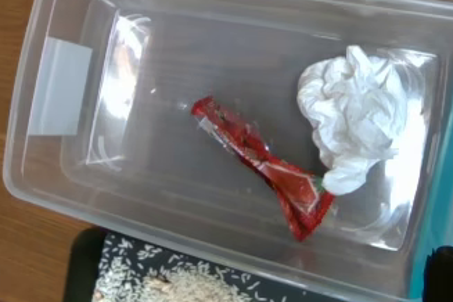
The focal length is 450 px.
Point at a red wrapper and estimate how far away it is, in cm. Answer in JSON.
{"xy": [304, 200], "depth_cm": 35.3}
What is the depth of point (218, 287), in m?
0.39
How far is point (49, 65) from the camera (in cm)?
36.5
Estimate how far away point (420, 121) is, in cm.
35.0
